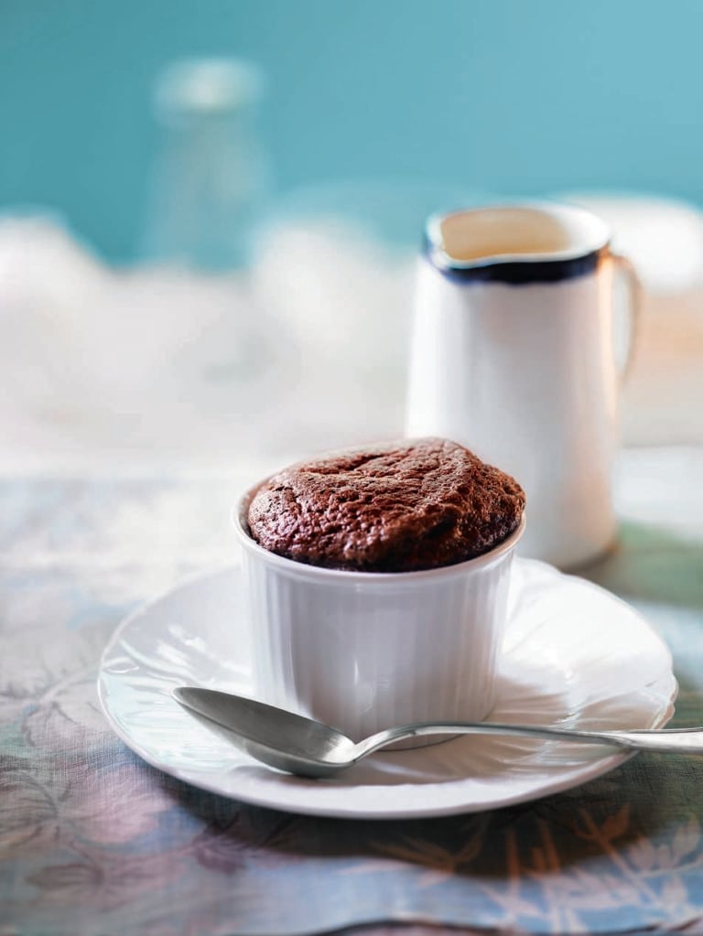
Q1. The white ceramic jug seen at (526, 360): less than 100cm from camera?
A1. Yes

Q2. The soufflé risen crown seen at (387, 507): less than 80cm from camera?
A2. Yes

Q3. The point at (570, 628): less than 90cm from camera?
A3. Yes

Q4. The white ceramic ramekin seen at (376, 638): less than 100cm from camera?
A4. Yes

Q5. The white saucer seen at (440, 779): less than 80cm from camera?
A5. Yes

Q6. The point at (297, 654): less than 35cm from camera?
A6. No

